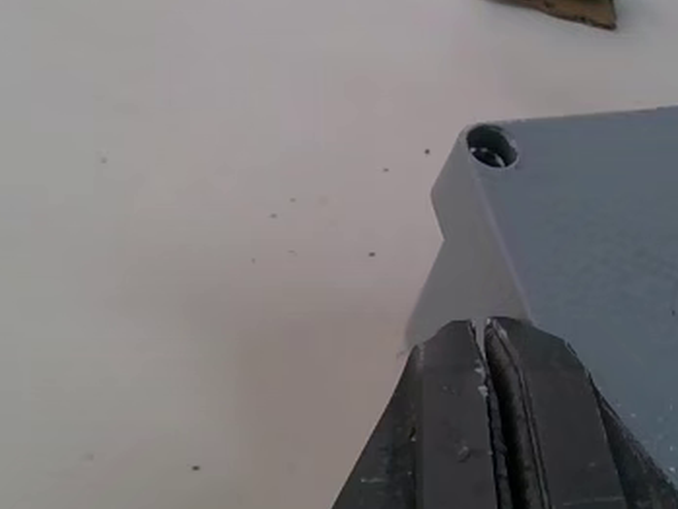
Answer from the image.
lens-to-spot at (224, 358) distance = 0.144 metres
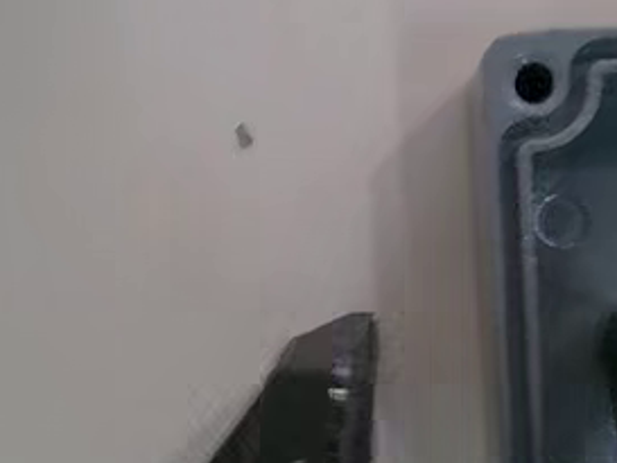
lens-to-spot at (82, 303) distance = 0.103 metres
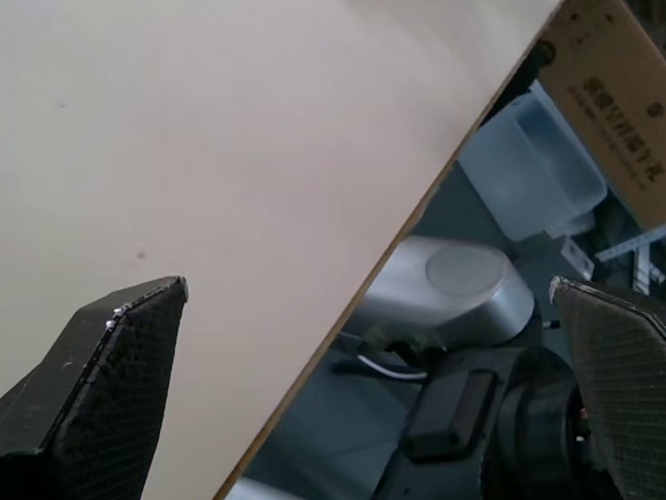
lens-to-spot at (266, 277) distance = 0.154 metres
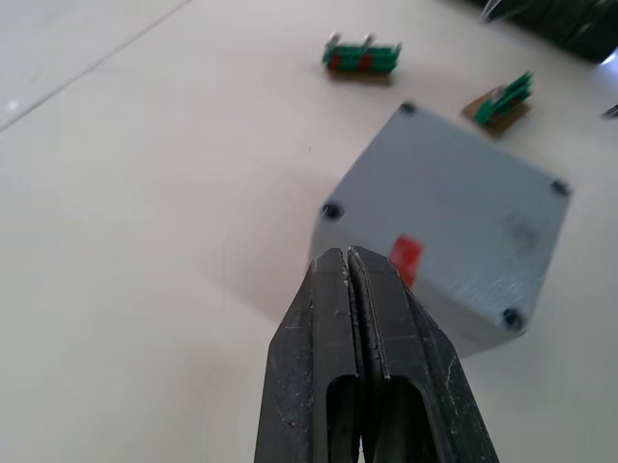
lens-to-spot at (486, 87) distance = 0.251 metres
